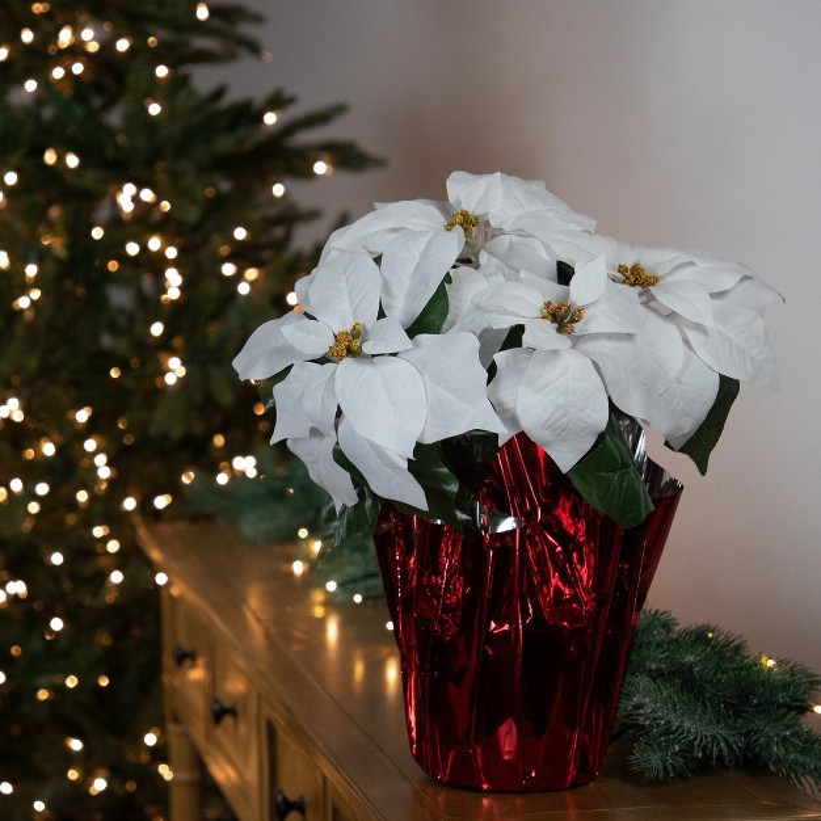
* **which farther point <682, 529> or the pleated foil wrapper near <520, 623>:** Point <682, 529>.
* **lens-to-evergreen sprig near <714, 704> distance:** 991 millimeters.
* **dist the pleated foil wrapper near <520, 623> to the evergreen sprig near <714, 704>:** 140 millimeters.
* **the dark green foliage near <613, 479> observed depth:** 883 millimeters.
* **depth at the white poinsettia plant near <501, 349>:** 899 millimeters.
